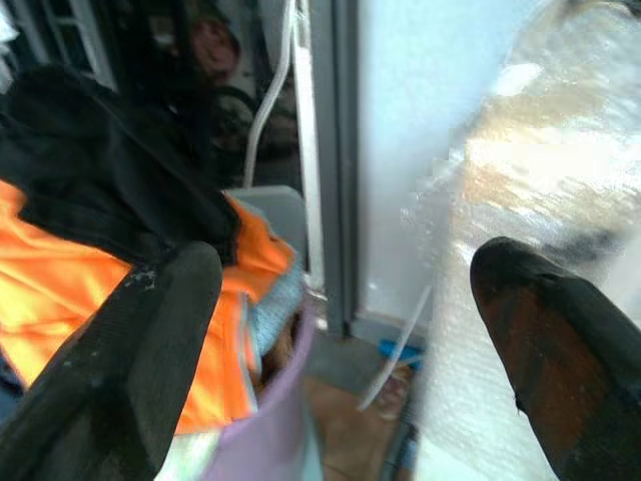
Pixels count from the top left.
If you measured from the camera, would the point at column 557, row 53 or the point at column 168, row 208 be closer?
The point at column 557, row 53

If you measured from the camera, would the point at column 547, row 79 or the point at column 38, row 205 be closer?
The point at column 547, row 79

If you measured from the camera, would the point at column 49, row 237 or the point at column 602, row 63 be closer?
The point at column 602, row 63

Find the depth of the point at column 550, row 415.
7.3 cm

